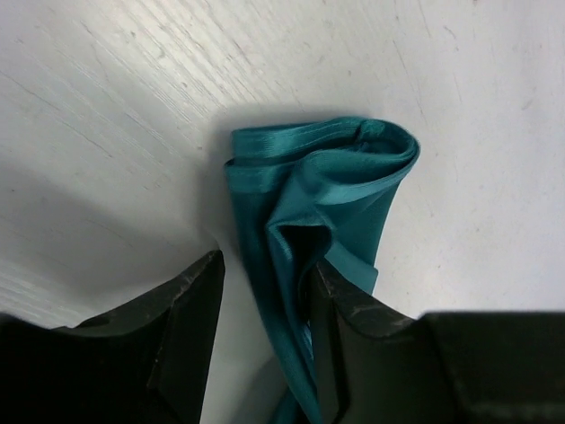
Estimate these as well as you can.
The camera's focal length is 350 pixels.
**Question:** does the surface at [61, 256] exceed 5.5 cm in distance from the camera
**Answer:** Yes.

